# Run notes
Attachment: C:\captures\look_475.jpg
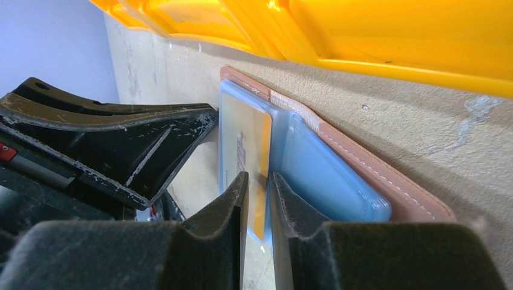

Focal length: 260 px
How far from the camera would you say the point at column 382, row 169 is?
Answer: 9.9 cm.
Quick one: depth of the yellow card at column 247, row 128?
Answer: 15.4 cm.
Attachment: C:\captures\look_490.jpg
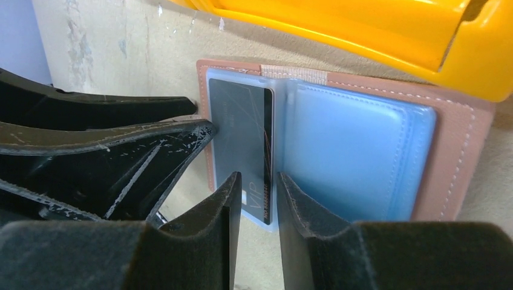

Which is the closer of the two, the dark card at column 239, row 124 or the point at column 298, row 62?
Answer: The point at column 298, row 62.
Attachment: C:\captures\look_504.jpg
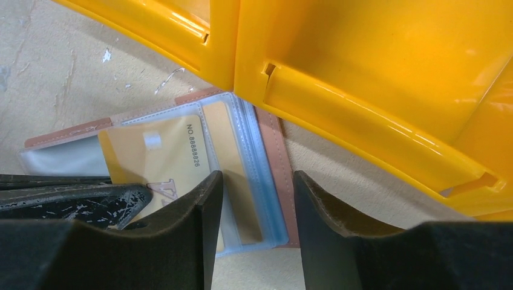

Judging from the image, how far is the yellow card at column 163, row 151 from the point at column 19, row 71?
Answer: 12.4 cm.
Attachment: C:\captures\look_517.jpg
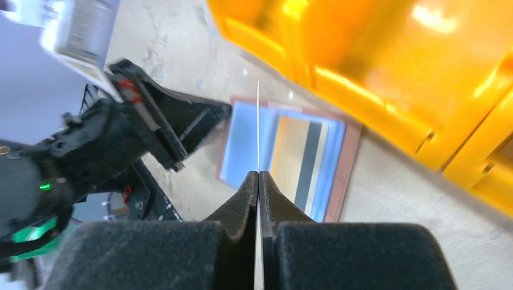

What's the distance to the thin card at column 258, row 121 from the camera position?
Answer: 28.5 cm.
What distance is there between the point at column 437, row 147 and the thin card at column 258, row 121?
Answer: 17.7 cm.
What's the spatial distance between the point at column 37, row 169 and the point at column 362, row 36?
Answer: 27.3 cm.
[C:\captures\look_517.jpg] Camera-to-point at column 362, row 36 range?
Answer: 21.4 cm.
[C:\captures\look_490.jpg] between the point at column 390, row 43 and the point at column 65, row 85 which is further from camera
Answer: The point at column 65, row 85.
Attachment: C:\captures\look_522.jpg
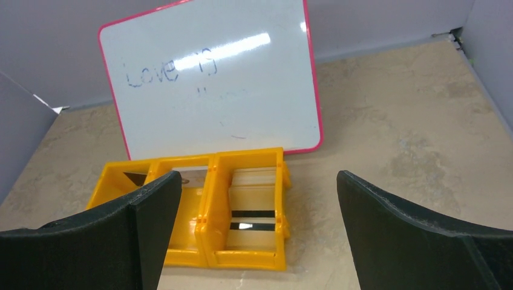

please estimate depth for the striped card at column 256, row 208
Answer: 44.6 cm.
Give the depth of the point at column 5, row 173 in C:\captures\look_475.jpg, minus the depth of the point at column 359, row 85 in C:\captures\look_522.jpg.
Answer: -42.6 cm.
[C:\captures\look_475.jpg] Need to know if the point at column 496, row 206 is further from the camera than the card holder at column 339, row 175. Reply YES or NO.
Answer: NO.
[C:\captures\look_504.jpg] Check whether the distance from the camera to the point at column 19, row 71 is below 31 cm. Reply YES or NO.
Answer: YES.
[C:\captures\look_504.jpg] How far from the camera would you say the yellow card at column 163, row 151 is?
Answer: 15.1 cm.
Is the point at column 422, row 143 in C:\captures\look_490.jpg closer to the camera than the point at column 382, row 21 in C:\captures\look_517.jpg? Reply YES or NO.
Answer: YES.
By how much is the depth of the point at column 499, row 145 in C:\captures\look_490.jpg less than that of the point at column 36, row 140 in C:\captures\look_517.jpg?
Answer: 52.9 cm.
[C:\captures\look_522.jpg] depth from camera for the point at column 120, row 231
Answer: 8.5 cm.
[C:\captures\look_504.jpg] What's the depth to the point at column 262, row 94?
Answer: 11.4 cm.
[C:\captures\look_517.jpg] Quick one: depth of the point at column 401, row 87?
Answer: 19.6 cm.
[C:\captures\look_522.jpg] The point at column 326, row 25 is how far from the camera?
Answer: 58.7 cm.
